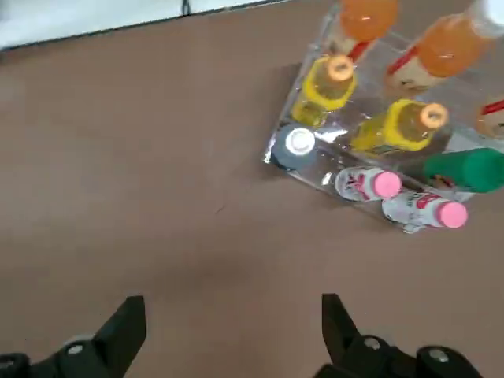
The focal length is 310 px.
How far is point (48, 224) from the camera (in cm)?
66.8
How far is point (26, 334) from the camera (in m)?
0.677
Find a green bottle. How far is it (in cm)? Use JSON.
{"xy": [475, 171], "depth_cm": 42.3}
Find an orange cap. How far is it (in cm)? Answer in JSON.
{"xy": [340, 64], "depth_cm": 33.8}
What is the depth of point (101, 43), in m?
0.653
